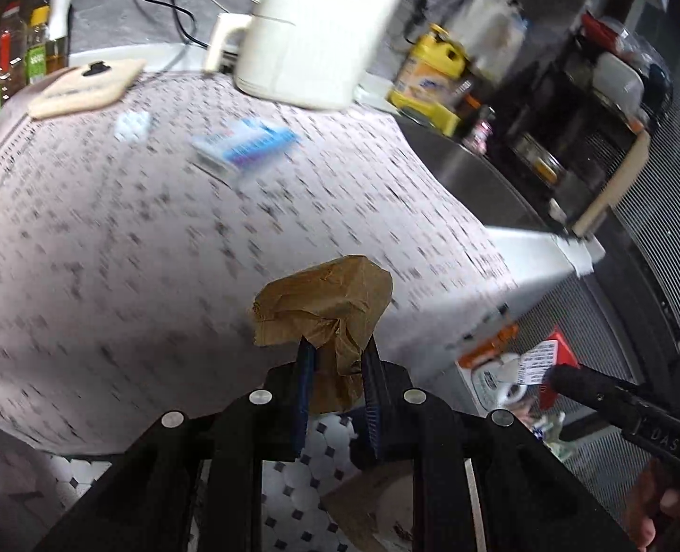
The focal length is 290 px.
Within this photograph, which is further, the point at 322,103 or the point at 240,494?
the point at 322,103

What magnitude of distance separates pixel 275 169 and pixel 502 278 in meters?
0.279

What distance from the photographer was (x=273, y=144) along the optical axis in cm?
25.8

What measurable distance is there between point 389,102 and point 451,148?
19.6 cm

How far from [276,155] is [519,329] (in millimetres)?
920

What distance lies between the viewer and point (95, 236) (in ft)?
0.499

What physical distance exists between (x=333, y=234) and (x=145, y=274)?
15.0cm

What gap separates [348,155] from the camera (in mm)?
347

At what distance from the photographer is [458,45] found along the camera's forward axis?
0.494m

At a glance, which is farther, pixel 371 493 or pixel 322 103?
pixel 371 493

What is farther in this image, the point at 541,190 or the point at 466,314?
the point at 541,190

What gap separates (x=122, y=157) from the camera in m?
0.207

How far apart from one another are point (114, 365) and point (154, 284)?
0.190 feet

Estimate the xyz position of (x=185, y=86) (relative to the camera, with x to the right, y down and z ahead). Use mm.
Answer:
(-250, -309, 348)

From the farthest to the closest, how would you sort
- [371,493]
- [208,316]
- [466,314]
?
1. [371,493]
2. [466,314]
3. [208,316]

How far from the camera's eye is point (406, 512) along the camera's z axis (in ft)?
1.278

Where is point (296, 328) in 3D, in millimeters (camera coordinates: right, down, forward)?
(-17, 21, 114)

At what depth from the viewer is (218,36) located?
0.315 m

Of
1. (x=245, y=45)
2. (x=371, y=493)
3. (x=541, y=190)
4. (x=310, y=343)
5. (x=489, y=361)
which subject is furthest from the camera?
(x=489, y=361)

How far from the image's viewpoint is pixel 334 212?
0.857ft

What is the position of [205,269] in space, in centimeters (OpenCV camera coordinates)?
(-8.8, -0.4, 17.6)

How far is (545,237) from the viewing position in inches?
18.44

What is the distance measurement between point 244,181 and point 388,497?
657 millimetres
